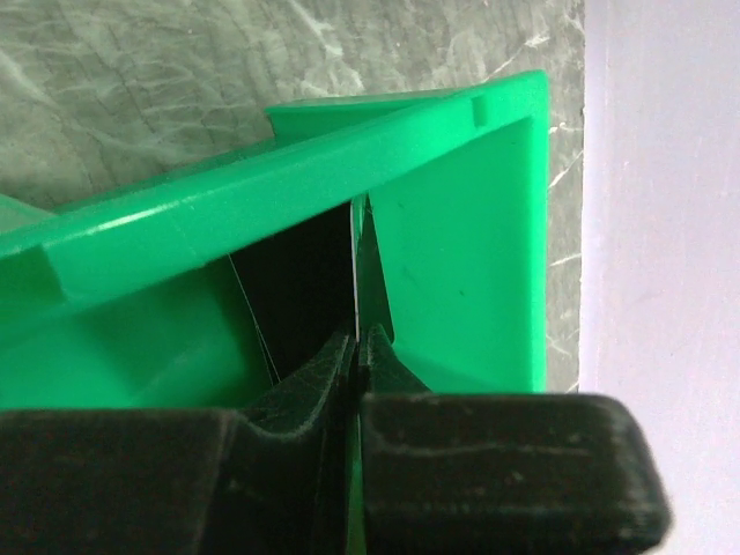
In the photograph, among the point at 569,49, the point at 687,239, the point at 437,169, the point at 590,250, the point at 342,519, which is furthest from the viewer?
the point at 590,250

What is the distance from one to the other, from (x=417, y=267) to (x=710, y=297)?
32.4 centimetres

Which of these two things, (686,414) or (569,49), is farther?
(686,414)

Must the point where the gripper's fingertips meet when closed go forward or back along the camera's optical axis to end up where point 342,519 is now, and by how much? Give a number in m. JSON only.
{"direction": "back", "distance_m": 0.054}

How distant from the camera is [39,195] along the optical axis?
0.360 ft

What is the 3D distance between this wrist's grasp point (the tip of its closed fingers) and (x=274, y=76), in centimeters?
8.8

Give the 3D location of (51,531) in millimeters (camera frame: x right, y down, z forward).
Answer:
(-21, 16, 28)

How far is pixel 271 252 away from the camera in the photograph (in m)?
0.142

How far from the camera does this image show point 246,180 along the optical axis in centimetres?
6.2

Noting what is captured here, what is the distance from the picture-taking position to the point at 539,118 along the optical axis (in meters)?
0.120

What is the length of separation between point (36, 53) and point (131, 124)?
24mm

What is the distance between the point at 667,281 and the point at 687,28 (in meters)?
0.196

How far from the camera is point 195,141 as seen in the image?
13.5 cm

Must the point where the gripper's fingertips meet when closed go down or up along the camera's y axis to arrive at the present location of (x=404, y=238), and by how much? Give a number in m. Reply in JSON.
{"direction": "up", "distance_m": 0.030}

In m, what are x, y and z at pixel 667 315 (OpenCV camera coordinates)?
(0.257, 0.036, 0.400)

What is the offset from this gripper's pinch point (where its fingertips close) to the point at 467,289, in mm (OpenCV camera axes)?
(34, -11, 9)

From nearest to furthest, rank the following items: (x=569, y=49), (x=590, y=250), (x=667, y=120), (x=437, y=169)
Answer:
(x=437, y=169), (x=569, y=49), (x=667, y=120), (x=590, y=250)

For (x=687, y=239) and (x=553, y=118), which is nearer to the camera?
(x=553, y=118)

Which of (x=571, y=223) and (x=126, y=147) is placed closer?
(x=126, y=147)

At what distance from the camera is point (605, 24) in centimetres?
32.6

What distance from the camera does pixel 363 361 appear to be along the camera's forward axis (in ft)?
0.346

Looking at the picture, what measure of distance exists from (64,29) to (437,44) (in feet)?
0.491

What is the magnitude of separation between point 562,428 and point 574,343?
1.448 ft

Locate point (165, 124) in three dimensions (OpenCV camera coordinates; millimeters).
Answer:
(-60, -43, 128)

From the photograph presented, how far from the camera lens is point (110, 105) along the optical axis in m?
0.117

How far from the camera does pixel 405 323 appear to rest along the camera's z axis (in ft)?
0.625

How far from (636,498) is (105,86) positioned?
0.138m
